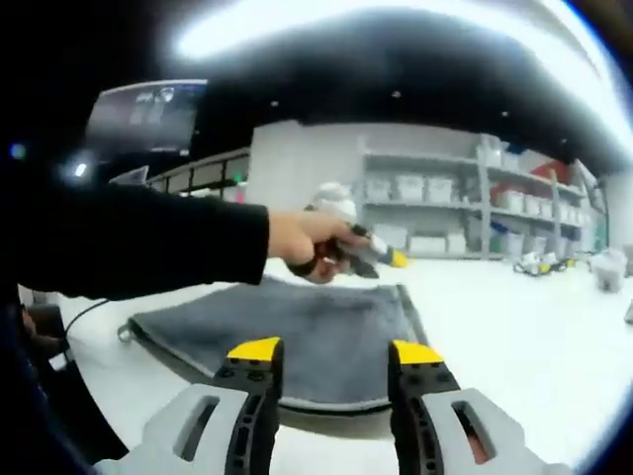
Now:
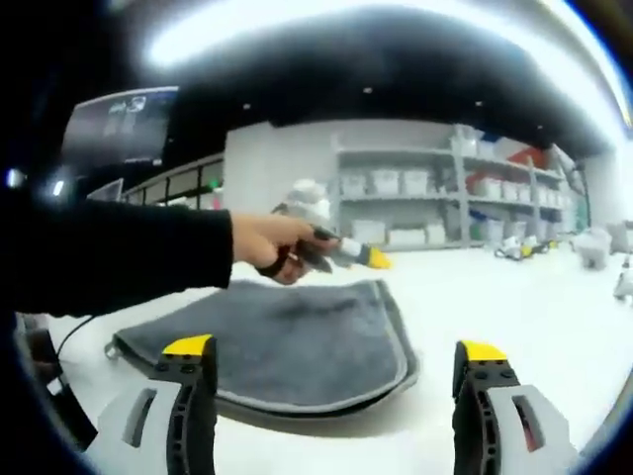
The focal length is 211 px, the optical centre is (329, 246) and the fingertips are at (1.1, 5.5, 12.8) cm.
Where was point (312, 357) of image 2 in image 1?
[330, 356]
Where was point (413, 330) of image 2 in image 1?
[431, 336]
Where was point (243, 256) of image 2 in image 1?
[278, 252]
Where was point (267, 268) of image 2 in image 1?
[302, 265]
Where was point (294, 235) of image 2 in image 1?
[328, 232]
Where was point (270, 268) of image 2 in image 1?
[305, 265]
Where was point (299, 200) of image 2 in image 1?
[325, 200]
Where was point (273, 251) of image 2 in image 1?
[311, 247]
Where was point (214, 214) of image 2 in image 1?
[242, 208]
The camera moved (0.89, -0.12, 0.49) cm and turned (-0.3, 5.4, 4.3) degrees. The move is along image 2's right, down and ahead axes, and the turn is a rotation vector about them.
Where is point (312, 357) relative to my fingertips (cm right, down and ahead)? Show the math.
Same point in image 1: (330, 356)
Lens distortion: small
With the camera's turn undone = (330, 356) rotated by (0.3, -5.4, -4.3) degrees = (318, 355)
Shift in x = 318 - 312 = 6 px, too small to triangulate
Depth by eye ~ 20.1 cm
Right of the camera ~ -1.8 cm
Down from the camera ~ 11.8 cm
Offset = (right, down, depth) - fingertips = (-1.8, 11.8, 20.1) - (1.1, 5.5, 12.8) = (-2.9, 6.3, 7.3) cm
Between the fingers? no
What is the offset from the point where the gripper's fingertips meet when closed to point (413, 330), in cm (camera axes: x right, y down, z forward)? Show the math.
Same point in image 1: (431, 336)
Lens distortion: too large to triangulate
Depth by eye ~ 25.3 cm
Right of the camera ~ 11.4 cm
Down from the camera ~ 11.2 cm
Offset = (right, down, depth) - fingertips = (11.4, 11.2, 25.3) - (1.1, 5.5, 12.8) = (10.3, 5.7, 12.5) cm
Between the fingers? no
